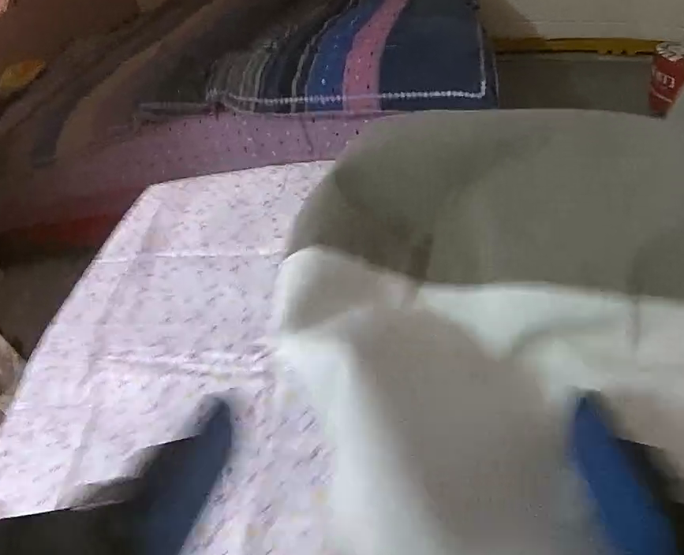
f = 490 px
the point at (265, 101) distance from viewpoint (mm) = 1084
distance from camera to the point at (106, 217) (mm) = 1468
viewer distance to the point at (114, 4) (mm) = 2582
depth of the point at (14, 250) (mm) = 1702
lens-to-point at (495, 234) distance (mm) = 150
